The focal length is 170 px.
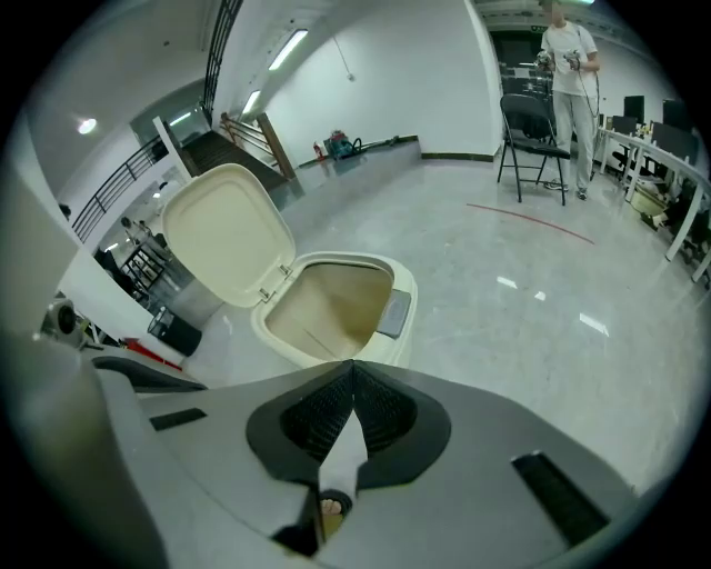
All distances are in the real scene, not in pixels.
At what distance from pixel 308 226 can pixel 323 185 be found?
38.8 cm

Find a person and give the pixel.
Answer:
(570,67)

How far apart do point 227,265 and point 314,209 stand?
125.0 cm

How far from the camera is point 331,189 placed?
1371 millimetres

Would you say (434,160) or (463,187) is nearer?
(463,187)

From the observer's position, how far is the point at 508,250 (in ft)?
2.067

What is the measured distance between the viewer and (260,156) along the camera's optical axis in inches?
117.67

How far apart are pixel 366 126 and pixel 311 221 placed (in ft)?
7.610

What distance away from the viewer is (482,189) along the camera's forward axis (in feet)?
3.468

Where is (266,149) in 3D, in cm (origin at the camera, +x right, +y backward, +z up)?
(-191.9, -279.5, 285.0)

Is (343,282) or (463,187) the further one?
(463,187)

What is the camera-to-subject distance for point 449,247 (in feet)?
2.524

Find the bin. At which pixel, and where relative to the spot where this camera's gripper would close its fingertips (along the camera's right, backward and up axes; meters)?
(332, 309), offset (-0.062, -0.394, -0.030)

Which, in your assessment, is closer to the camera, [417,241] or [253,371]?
[253,371]

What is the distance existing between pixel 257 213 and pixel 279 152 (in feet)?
9.989

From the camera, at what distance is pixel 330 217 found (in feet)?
4.762

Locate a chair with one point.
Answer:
(527, 131)

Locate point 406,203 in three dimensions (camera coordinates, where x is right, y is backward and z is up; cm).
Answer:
(39.5, -121.0, 60.9)

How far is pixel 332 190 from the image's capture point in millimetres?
1383

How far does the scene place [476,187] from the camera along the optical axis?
1110 mm
